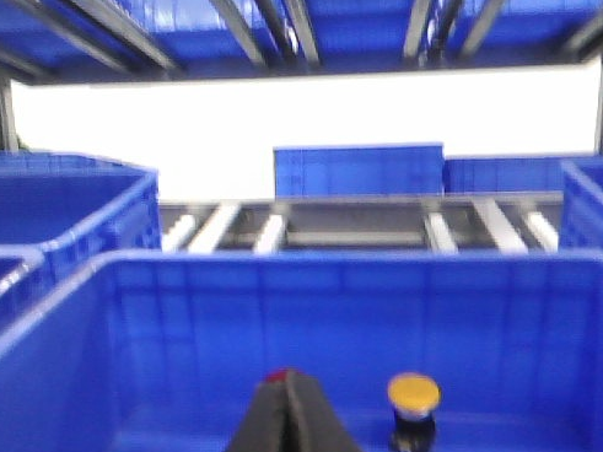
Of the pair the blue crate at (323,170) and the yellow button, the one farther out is the blue crate.
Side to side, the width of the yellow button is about 4 cm.
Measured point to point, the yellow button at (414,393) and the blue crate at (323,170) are 84 cm apart.
